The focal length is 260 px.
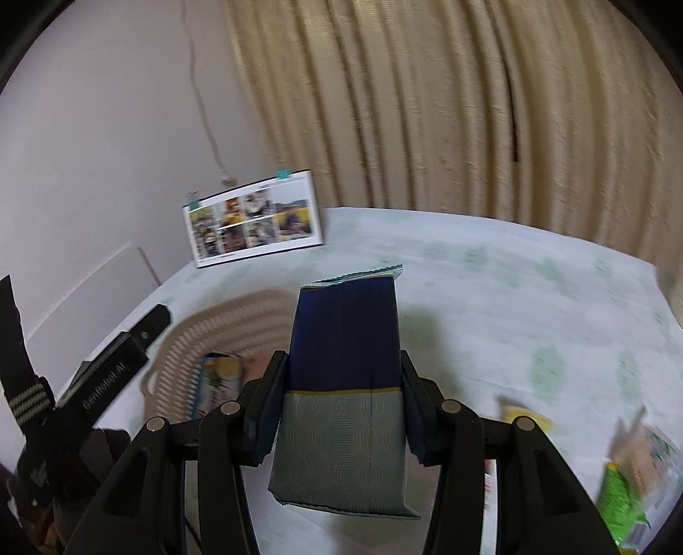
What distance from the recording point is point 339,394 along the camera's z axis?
3.80 inches

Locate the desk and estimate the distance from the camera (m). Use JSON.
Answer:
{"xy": [490, 273], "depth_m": 0.320}

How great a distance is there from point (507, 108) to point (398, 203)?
0.52 metres

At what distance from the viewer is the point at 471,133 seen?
1.949 ft

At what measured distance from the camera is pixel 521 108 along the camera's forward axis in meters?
0.49

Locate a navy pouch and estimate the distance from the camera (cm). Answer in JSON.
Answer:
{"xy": [345, 342], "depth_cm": 11.3}

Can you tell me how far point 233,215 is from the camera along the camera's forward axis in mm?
475

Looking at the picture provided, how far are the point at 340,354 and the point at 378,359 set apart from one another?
0.02 meters

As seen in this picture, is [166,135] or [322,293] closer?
[322,293]

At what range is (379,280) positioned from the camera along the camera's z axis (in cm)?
13.9

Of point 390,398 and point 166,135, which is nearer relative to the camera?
point 390,398

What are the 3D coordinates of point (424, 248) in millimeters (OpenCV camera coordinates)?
(136, -67, 402)

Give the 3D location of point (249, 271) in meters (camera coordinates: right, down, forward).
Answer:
(-0.166, -0.034, 0.458)

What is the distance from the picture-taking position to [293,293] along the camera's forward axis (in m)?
0.25

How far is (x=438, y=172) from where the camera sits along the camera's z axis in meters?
0.79

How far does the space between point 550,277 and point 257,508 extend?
435 millimetres

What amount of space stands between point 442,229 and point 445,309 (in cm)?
18.6

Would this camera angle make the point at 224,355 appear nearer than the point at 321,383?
No

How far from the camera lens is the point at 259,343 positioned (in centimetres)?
27.3
